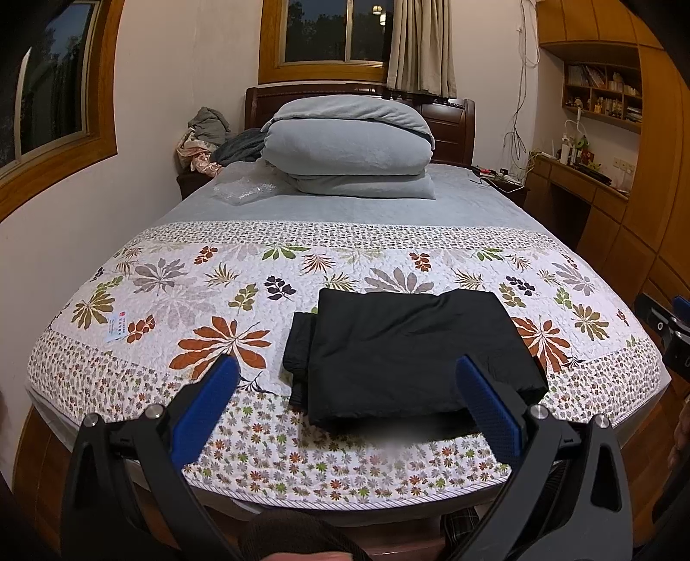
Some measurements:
distance from camera to pixel (159, 138)? Round it.
1.26 m
How far back from the lens is pixel (415, 127)? Round it.
0.99 m
Do you think pixel (150, 229) or pixel (142, 267) is closer to the camera?
pixel (142, 267)
What's the depth to pixel (517, 137)? Round it.
1.78 m
how far is it pixel (142, 267) to pixel (517, 137)
Round it.
2.77 m
Depth reading at pixel (489, 476)? Round it.
0.25 m
